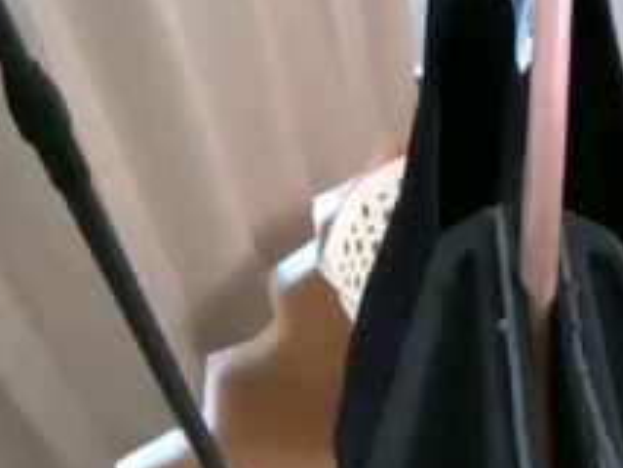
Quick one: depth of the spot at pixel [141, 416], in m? The spot at pixel [141, 416] sits about 1.348 m away.
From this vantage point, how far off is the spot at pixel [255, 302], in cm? Looks like 146.0 cm.
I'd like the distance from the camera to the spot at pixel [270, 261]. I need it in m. Estimated at 1.507 m.
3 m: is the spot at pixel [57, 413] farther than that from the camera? No
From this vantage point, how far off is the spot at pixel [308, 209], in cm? I'd say 156.7 cm.
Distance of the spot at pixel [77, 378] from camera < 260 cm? Yes
